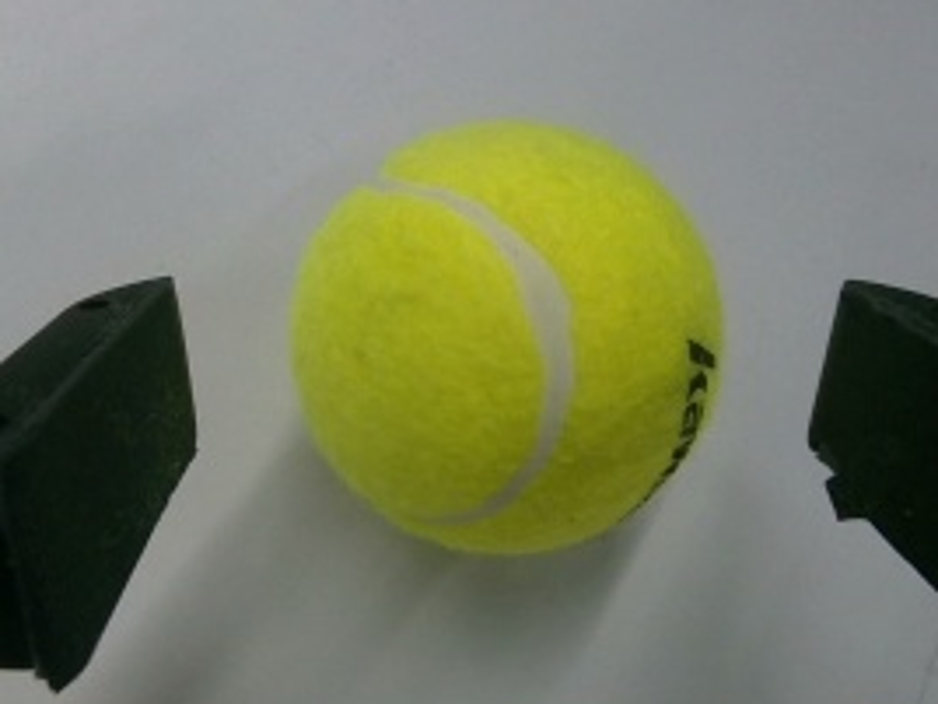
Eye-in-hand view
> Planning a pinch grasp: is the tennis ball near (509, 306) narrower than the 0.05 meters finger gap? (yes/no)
no
